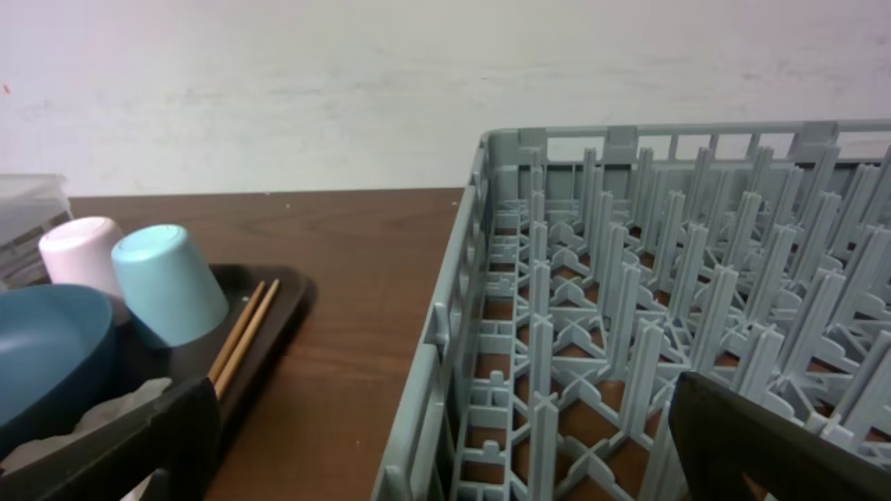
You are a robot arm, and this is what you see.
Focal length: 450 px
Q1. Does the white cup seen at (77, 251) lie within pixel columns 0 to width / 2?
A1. Yes.

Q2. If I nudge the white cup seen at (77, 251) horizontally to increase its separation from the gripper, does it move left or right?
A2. Left.

